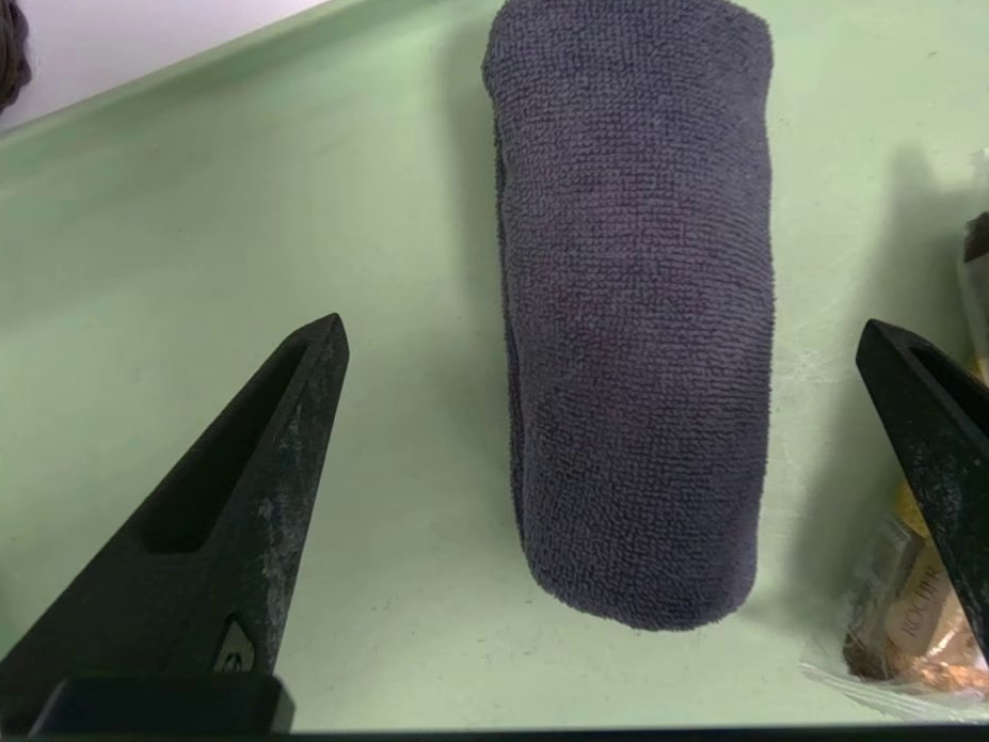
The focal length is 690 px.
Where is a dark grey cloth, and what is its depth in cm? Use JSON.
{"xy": [626, 65], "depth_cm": 12.7}
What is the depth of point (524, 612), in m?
0.179
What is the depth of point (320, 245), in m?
0.175
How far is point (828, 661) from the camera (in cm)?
17.8
